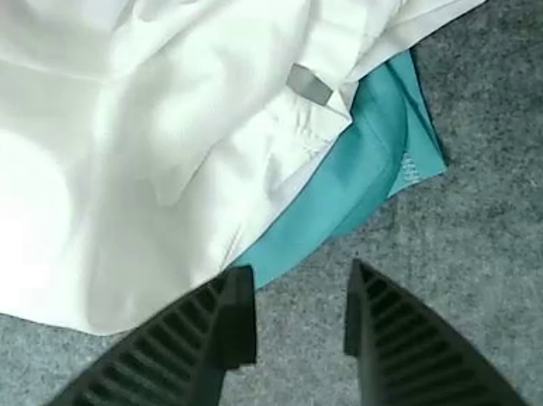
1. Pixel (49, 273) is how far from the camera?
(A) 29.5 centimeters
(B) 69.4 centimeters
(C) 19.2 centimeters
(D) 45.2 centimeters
(C)
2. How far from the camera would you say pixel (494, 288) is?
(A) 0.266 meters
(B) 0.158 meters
(A)
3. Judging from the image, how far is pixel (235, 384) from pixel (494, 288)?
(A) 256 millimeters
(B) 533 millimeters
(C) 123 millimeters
(C)
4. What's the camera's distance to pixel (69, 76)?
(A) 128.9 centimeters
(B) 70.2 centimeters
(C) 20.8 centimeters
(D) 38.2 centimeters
(C)
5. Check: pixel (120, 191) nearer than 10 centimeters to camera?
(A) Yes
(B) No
(B)
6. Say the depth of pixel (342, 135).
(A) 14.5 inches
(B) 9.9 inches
(B)
